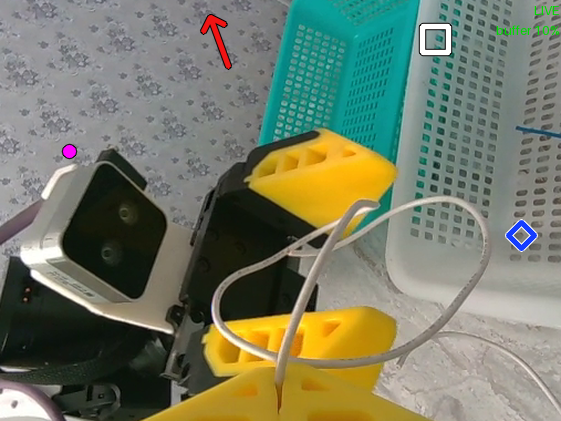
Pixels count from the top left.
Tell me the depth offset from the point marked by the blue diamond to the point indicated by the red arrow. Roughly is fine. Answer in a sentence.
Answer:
Along the optical axis, the point indicated by the red arrow is offset behind the point marked by the blue diamond by 477 mm.
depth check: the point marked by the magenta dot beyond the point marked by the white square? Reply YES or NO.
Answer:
YES.
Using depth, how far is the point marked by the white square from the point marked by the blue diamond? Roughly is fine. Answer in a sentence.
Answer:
The point marked by the white square and the point marked by the blue diamond are 187 mm apart.
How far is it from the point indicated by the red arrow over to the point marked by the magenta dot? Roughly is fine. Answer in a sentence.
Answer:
The segment joining the point indicated by the red arrow and the point marked by the magenta dot has a length of 374 mm.
